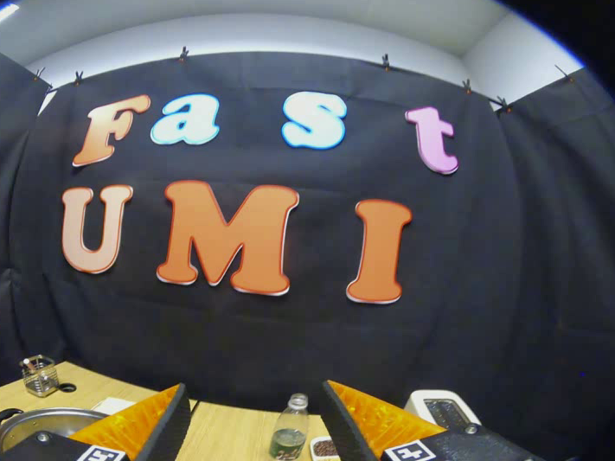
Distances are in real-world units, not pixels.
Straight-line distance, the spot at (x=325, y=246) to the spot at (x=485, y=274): 49.1 centimeters.
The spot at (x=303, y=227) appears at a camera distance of 64.9 centimeters.
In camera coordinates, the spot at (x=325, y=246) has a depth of 64.9 centimeters.
